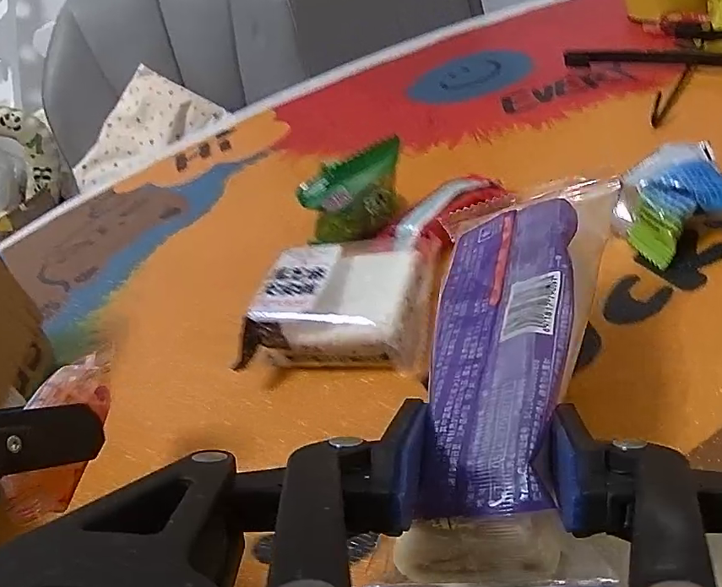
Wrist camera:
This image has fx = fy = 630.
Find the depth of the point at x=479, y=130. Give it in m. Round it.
0.37
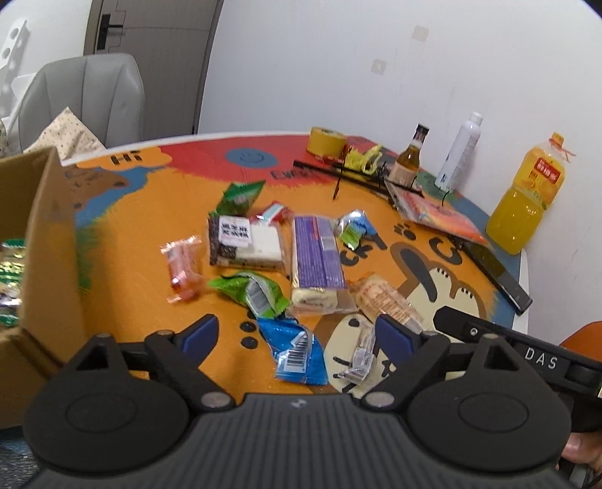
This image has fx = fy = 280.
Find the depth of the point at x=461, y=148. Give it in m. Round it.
0.59
